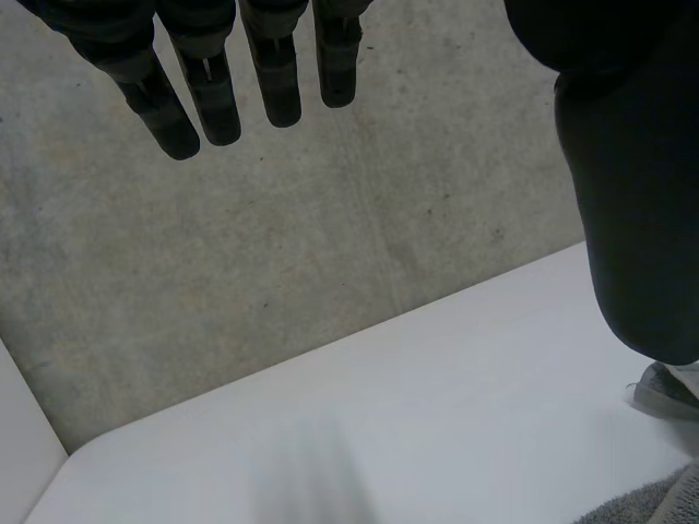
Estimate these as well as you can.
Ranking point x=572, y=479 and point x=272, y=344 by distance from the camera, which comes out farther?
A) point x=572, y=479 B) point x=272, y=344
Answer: B
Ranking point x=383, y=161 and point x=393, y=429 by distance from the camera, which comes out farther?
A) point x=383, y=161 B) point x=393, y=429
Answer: A
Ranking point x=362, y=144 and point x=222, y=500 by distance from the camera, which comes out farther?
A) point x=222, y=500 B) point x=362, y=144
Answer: B
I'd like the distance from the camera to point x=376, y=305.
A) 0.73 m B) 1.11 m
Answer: A
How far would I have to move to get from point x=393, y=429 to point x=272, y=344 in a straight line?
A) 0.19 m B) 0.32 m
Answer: B
